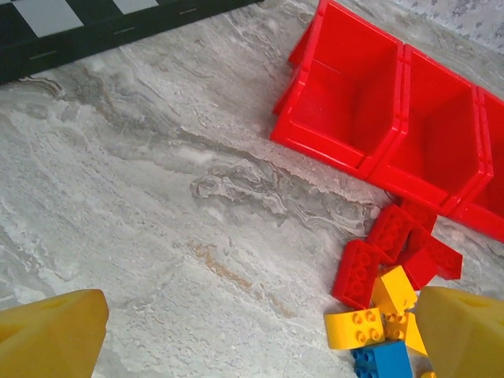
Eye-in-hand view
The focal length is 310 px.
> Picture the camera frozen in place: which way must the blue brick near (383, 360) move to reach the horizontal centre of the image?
left
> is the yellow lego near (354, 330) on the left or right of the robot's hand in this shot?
right
